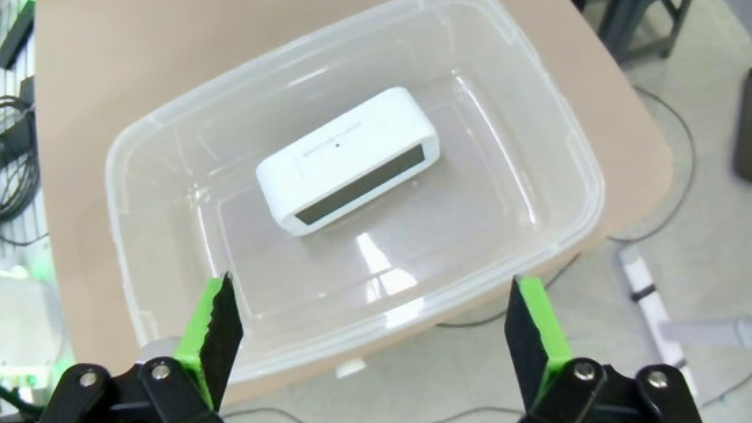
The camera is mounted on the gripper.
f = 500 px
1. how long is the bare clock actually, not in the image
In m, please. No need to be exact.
0.13
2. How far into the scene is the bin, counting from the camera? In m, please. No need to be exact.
0.37
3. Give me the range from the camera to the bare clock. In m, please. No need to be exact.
0.35
